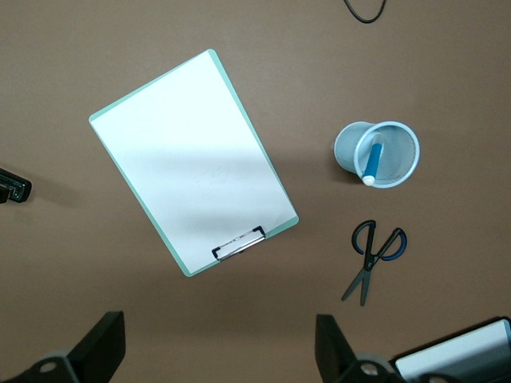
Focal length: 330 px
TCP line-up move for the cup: 21 centimetres to the right, 10 centimetres up.
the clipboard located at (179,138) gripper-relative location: 9 centimetres to the left, 12 centimetres up, 37 centimetres forward.
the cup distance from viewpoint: 48 centimetres.
